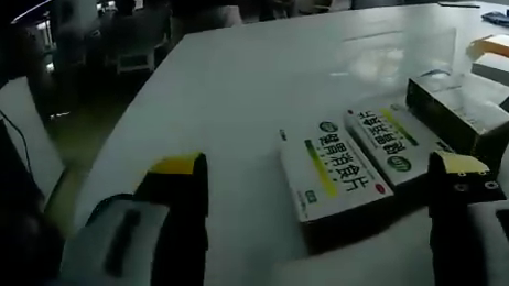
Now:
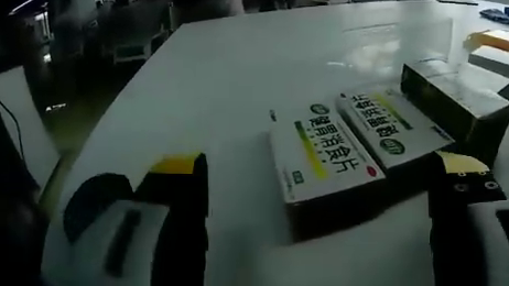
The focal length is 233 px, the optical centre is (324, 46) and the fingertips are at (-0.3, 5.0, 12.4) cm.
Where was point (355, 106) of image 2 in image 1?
[362, 123]
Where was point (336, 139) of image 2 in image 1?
[346, 157]
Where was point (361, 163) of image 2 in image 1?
[371, 181]
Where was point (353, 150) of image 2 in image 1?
[362, 168]
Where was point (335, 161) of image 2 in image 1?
[345, 180]
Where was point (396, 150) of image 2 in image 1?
[402, 167]
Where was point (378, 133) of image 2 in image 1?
[385, 151]
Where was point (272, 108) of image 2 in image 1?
[282, 127]
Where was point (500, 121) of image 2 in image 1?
[502, 136]
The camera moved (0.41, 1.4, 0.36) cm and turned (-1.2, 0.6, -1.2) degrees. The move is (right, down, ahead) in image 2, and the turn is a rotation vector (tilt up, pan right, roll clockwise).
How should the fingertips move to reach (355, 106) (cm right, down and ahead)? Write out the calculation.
Same point in image 1: (362, 123)
Lens distortion: too large to triangulate
Estimated depth ≈ 21.0 cm
Right of the camera = (x - centre x) × depth / focal length = (355 - 324) × 21.0 / 233 = 2.8 cm
Down from the camera = (y - centre y) × depth / focal length = (106 - 46) × 21.0 / 233 = 5.4 cm
From the fingertips = (right, down, depth) - fingertips = (2.8, 5.4, 21.0) - (-0.3, 5.0, 12.4) = (3.1, 0.4, 8.6) cm
Would the fingertips close on that exact spot? no
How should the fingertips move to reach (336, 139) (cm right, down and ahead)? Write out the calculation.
Same point in image 1: (346, 157)
Lens distortion: too large to triangulate
Estimated depth ≈ 16.5 cm
Right of the camera ≈ 0.9 cm
Down from the camera ≈ 6.9 cm
From the fingertips = (right, down, depth) - fingertips = (0.9, 6.9, 16.5) - (-0.3, 5.0, 12.4) = (1.2, 1.9, 4.1) cm
Would the fingertips close on that exact spot? no
